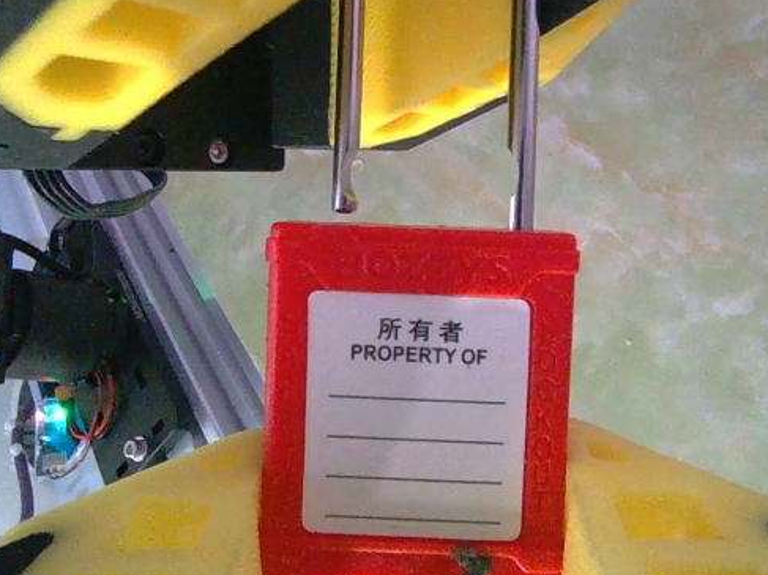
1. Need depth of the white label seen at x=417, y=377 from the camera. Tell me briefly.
Around 7.5 cm.
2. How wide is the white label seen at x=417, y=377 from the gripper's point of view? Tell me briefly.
About 2.7 cm across.
